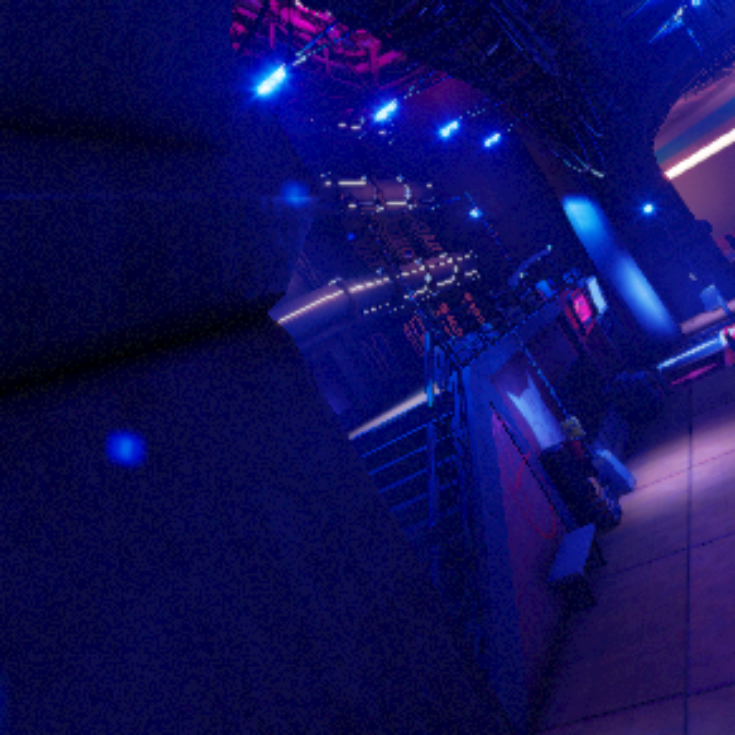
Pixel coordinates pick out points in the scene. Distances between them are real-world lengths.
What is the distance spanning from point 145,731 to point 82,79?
1.57m

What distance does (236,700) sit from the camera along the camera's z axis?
1940 millimetres

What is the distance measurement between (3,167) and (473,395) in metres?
16.7

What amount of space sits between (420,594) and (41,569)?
5.23 feet

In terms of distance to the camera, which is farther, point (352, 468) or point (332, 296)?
point (332, 296)

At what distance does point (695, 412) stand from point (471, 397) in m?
10.7

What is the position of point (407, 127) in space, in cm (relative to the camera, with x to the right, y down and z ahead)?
(201, -1415, 4735)

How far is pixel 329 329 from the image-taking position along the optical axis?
92.2 feet

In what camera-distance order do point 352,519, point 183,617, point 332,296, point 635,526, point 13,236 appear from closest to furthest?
point 13,236, point 183,617, point 352,519, point 635,526, point 332,296

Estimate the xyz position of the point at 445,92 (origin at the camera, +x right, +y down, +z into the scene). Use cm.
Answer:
(413, -1597, 4683)

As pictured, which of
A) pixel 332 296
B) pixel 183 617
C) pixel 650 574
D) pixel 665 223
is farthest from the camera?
pixel 665 223

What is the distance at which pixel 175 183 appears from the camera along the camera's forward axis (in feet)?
7.69

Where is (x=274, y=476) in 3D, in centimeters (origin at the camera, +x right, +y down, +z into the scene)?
(-31, 33, 251)

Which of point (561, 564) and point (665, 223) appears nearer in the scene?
point (561, 564)

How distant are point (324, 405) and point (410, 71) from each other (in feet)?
125

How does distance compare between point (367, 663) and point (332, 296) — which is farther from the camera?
point (332, 296)

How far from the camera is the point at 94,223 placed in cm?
197

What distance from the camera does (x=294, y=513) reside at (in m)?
2.51

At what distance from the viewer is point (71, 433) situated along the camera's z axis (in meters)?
1.86

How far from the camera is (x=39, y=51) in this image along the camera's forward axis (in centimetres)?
182

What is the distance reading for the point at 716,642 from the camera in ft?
41.6

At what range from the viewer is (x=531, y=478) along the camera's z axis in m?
18.6

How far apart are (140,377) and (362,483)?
3.44 feet
